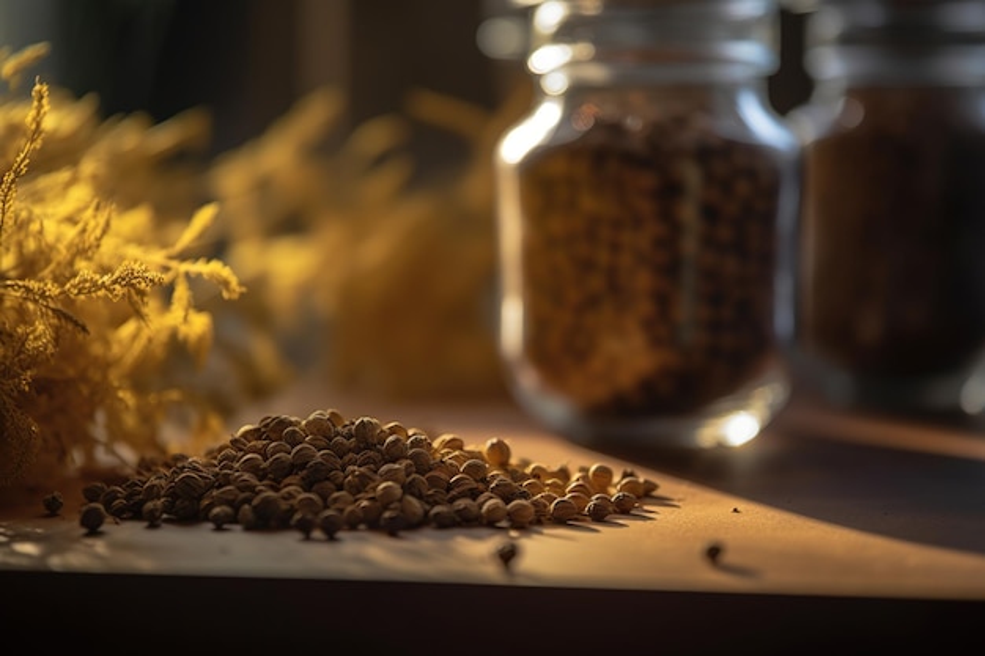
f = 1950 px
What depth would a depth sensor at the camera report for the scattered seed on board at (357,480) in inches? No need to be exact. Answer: 13
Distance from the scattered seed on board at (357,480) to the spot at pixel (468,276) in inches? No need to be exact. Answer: 6
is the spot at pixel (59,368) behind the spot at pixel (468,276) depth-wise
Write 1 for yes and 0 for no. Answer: 0
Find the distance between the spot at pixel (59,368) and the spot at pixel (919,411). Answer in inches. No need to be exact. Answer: 8
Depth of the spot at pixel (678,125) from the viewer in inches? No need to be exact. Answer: 15
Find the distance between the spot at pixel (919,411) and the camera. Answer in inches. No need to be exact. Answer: 17
